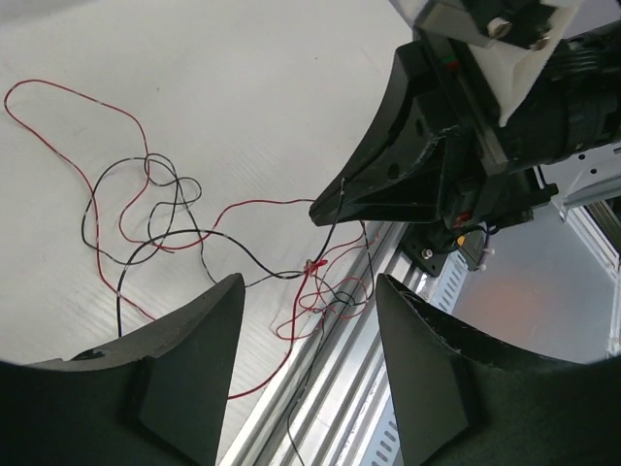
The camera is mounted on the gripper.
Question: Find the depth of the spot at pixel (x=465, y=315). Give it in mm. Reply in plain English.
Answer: The spot at pixel (x=465, y=315) lies at roughly 507 millimetres from the camera.

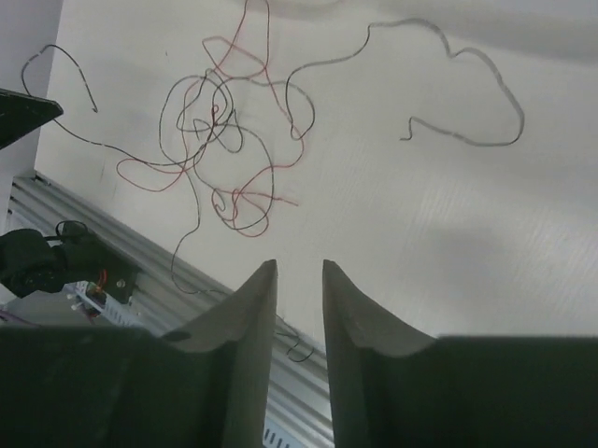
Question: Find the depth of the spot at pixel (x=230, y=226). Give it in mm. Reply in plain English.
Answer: The spot at pixel (x=230, y=226) lies at roughly 482 millimetres from the camera.

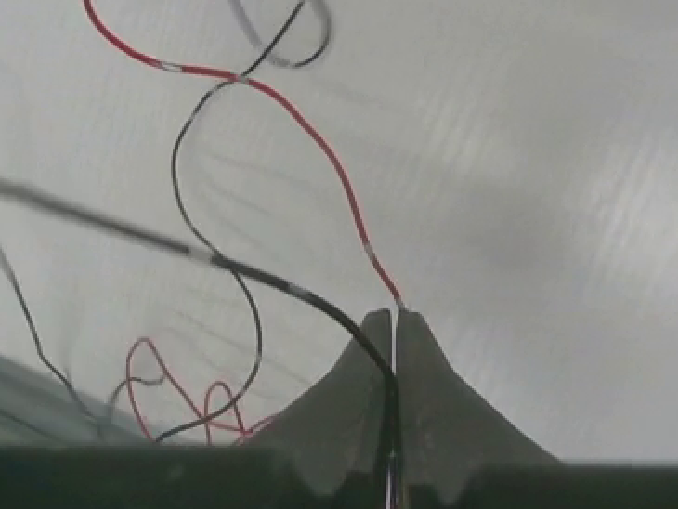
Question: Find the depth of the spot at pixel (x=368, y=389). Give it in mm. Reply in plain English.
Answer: The spot at pixel (x=368, y=389) lies at roughly 101 millimetres from the camera.

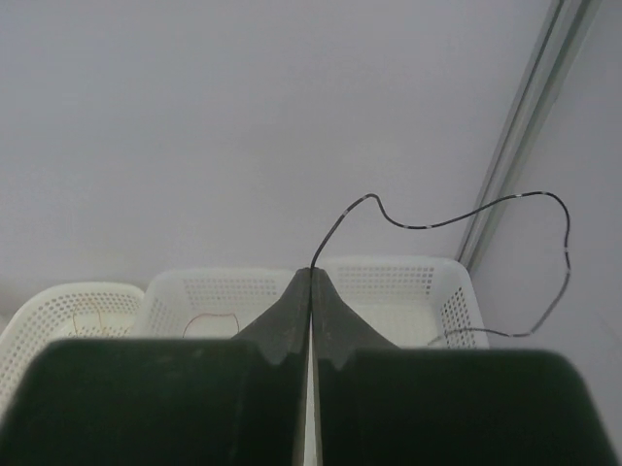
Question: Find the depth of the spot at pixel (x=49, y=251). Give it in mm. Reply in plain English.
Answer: The spot at pixel (x=49, y=251) lies at roughly 631 millimetres from the camera.

